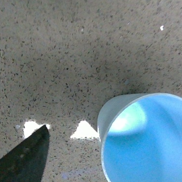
In the photo, does the cup near (150,148) appear to the left of the hand?
No.
Which way, up or down in the wrist camera picture, should the jaws move so they point straight at the cup near (150,148)?
Down, in the image.
What's the forward offset of the cup near (150,148) from the fingertips along the tool axis? Round it.
Around 2 in to go.
